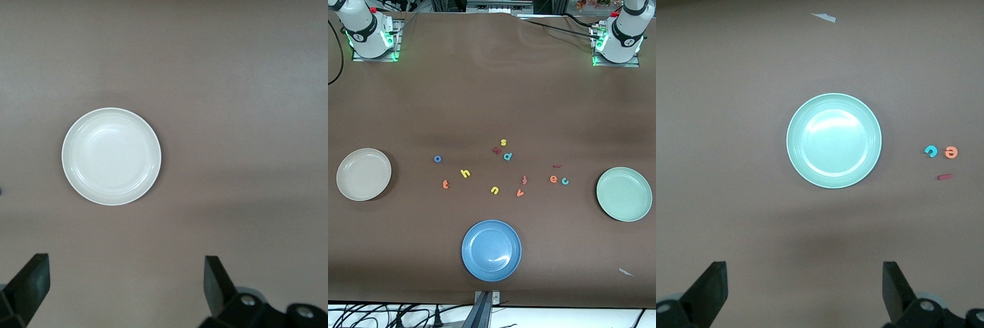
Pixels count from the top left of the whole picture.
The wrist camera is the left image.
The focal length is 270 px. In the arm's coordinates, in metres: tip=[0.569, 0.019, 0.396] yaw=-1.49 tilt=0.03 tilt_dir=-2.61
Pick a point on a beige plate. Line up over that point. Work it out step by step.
Beige plate: pixel (111, 156)
Going straight down, the gripper lands at: (137, 166)
Gap right in the picture ≈ -0.051 m
Gap up in the picture ≈ 0.022 m
Picture right, in the arm's axes = (cos(yaw), sin(yaw)) = (cos(-1.49), sin(-1.49)) = (0.081, -0.997)
Picture up, in the arm's axes = (-sin(yaw), cos(yaw)) = (0.997, 0.081)
Move = gap right × picture right + gap up × picture up = -0.051 × (0.081, -0.997) + 0.022 × (0.997, 0.081) = (0.018, 0.053) m
New position = tip + move = (0.569, 0.019) + (0.018, 0.053) = (0.587, 0.072) m
Length of the move = √(0.018² + 0.053²) = 0.056 m
Lined up before the move (within 0.02 m)? 0.056 ≥ 0.02, so no
